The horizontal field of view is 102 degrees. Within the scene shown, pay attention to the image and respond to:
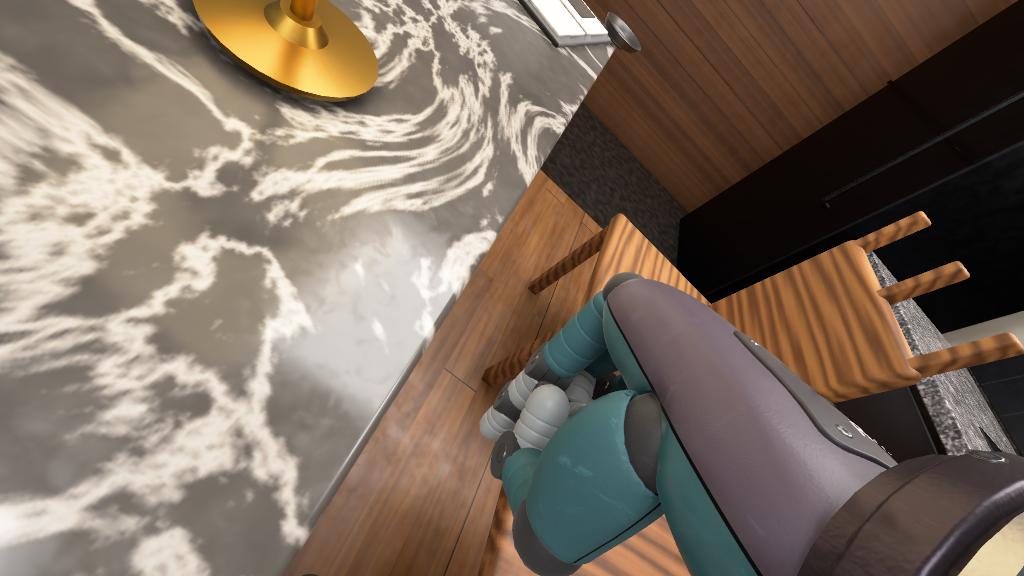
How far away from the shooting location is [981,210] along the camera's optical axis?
1.57 meters

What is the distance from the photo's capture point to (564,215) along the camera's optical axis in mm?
2124

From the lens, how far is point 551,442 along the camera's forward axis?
10.7cm

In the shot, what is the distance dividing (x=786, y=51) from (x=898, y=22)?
1.630 ft

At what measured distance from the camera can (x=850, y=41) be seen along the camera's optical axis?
90.33 inches

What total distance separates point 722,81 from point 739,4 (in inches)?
15.89

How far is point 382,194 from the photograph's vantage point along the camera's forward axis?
0.48 meters

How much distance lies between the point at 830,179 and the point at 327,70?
7.813 feet

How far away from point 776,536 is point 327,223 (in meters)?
0.44

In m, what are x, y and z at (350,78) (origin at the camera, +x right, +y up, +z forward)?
(-0.198, 0.257, 0.509)

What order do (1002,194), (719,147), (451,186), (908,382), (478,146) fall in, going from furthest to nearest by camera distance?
(719,147)
(1002,194)
(908,382)
(478,146)
(451,186)

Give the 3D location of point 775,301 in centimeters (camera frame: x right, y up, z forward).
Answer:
(78.1, -4.0, 122.8)

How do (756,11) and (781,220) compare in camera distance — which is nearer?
(781,220)

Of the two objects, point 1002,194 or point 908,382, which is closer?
point 908,382

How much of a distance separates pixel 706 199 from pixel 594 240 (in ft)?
6.92

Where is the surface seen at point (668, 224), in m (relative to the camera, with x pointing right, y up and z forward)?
(1.088, 0.441, 2.879)

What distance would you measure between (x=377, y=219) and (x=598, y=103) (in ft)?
9.37

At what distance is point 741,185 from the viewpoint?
2669 millimetres

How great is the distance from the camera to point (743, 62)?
2509 mm

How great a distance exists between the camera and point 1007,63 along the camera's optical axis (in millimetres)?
1671

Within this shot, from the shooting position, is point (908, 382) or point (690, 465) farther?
point (908, 382)

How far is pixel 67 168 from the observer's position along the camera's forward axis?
31.2 cm

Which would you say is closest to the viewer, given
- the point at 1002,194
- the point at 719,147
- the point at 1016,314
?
the point at 1002,194
